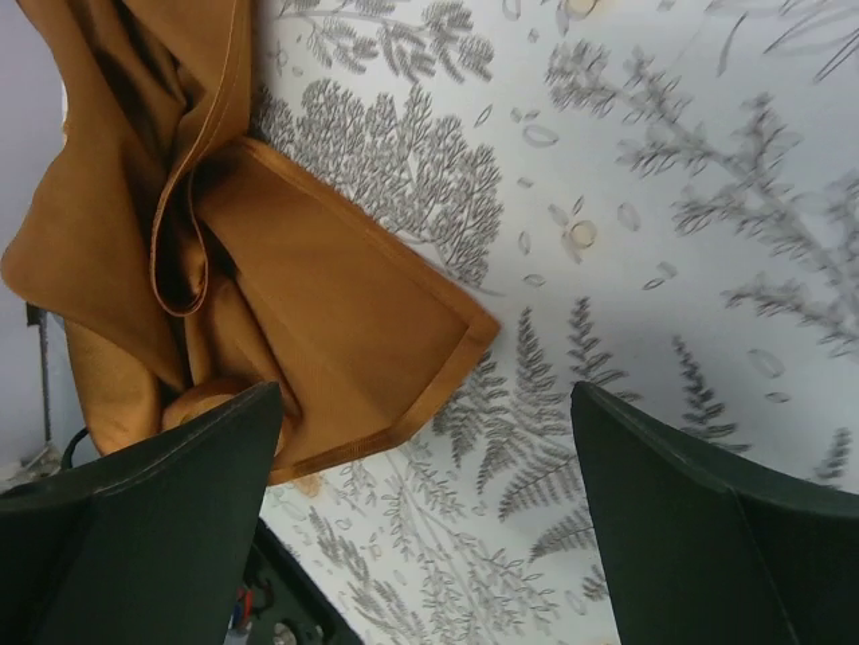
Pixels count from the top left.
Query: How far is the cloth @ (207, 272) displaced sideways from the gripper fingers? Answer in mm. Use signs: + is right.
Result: -99
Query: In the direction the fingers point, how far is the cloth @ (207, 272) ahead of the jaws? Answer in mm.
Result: 89
